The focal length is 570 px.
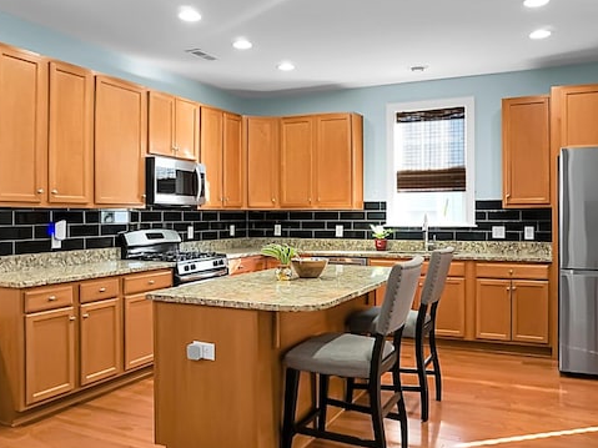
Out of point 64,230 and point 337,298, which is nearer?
point 337,298

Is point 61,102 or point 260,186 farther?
point 260,186

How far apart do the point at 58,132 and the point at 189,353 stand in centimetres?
209

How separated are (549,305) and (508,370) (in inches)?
28.3

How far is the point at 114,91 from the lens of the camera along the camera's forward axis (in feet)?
14.4

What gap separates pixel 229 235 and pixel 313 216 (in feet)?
3.28

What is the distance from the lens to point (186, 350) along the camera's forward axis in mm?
2738

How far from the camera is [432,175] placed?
5.85m

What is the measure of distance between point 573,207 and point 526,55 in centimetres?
145

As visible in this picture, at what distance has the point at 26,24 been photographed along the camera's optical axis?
4.01 m

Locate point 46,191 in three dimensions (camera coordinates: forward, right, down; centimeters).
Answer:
(386, -171, -22)

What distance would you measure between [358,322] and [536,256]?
2477mm

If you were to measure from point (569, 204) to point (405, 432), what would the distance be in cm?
239

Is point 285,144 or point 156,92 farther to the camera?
point 285,144

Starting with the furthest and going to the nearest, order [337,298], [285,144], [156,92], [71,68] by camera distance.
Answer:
[285,144] → [156,92] → [71,68] → [337,298]

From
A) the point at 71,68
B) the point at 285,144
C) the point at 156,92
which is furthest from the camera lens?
the point at 285,144

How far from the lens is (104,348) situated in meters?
3.93

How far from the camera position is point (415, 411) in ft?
11.9

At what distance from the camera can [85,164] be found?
4.16 metres

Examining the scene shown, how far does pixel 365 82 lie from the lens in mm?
5940

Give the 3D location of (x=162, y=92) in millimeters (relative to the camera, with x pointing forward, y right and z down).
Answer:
(4912, -1177, -1135)

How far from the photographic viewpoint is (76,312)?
12.2ft

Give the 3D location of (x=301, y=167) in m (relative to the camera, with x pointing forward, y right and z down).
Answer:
(6.09, 0.03, -0.60)
